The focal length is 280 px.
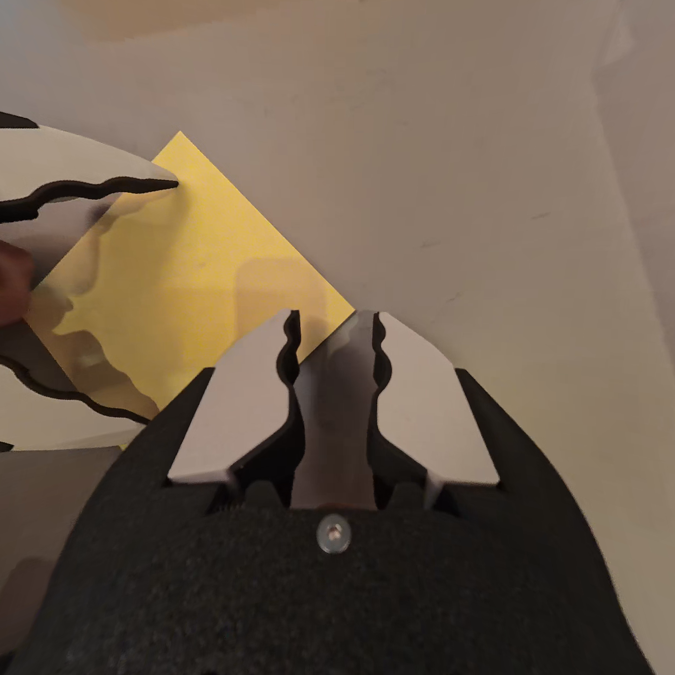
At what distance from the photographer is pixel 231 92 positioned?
0.168 m

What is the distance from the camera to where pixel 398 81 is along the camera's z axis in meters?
0.153

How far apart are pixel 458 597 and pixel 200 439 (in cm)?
5.9

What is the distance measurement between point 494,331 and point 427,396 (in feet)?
0.264

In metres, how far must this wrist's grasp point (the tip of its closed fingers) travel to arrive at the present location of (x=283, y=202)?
0.074

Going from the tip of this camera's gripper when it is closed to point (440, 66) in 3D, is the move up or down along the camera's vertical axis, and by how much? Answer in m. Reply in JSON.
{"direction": "up", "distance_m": 0.133}

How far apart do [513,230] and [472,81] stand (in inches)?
3.21

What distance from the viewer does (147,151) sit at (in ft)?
0.571

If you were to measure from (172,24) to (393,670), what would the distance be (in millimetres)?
295

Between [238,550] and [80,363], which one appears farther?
[80,363]

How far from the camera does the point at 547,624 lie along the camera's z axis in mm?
40

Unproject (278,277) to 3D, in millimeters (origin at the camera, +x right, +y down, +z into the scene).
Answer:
(-33, -34, 158)

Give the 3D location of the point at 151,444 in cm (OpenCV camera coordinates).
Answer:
(-4.4, 2.5, 6.7)

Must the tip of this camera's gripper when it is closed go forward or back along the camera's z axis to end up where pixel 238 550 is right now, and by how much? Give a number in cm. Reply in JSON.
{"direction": "back", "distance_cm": 9.6}

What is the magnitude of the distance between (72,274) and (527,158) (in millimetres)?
268

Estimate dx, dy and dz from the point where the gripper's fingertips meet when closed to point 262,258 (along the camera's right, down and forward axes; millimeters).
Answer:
(-42, -34, 17)

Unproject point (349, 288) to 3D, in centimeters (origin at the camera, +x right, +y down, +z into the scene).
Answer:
(0.7, -2.6, 15.2)

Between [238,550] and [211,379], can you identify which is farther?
[211,379]

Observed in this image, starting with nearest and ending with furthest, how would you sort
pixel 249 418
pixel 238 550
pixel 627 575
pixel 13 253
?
1. pixel 238 550
2. pixel 249 418
3. pixel 627 575
4. pixel 13 253

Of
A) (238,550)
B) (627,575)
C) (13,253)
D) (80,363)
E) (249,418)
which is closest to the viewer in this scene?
(238,550)

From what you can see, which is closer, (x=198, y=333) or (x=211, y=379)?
(x=211, y=379)

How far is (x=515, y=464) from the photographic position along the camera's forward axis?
0.065m

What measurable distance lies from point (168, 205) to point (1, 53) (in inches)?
6.83

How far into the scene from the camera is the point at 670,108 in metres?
0.133

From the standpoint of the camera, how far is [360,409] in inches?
5.83

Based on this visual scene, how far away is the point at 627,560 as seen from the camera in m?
0.127

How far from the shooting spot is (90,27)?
0.184 meters
